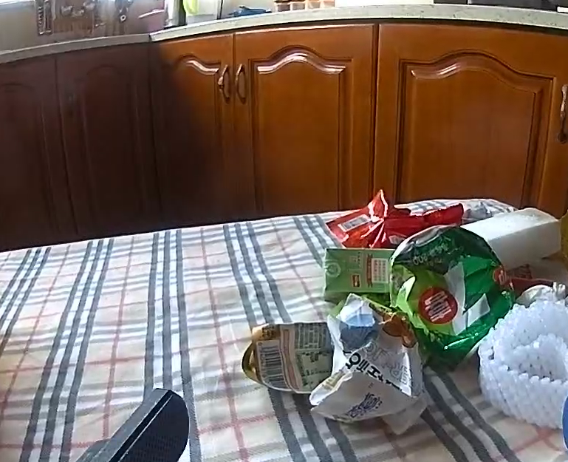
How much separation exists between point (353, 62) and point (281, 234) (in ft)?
2.184

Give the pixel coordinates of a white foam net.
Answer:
[546,358]

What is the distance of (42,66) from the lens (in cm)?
123.3

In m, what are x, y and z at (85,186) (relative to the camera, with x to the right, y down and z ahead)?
(-0.675, -0.154, 1.436)

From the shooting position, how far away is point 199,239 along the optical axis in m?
0.498

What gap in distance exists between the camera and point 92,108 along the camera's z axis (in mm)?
1398

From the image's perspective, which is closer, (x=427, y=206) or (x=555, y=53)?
(x=427, y=206)

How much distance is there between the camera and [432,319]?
0.273 metres

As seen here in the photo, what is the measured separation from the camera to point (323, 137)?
1122mm

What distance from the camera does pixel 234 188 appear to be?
139.8cm

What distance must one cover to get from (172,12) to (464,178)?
1.308 meters

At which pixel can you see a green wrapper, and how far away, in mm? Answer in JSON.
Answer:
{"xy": [454, 303], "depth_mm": 278}

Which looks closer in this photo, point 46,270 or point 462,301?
point 462,301

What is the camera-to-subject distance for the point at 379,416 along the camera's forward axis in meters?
0.219

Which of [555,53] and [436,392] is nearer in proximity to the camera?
[436,392]

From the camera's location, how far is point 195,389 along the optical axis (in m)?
0.276

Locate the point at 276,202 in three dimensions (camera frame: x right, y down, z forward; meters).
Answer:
(-0.022, -0.080, 1.301)

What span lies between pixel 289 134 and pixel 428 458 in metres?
1.056

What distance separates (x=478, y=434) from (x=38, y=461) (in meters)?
0.253
